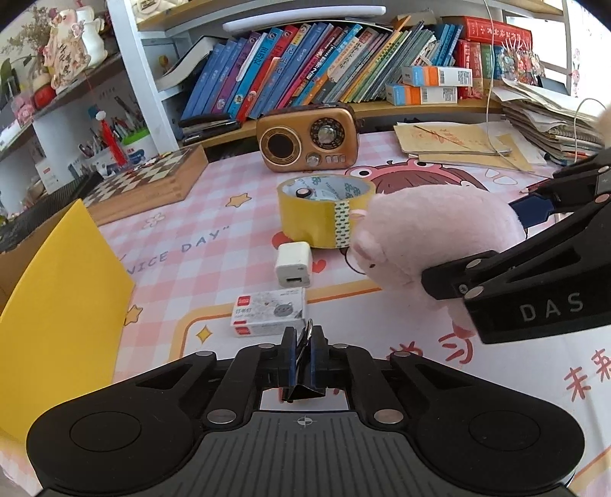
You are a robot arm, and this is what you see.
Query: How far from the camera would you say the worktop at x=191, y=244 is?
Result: Approximately 31.5 cm.
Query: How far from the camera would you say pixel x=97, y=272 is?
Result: Approximately 21.6 cm.
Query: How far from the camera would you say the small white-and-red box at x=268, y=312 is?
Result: Approximately 20.4 cm.
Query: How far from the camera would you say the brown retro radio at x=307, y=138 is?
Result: Approximately 35.7 cm.
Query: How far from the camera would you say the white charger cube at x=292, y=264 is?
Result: Approximately 22.1 cm.
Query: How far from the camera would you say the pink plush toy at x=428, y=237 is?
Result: Approximately 13.5 cm.
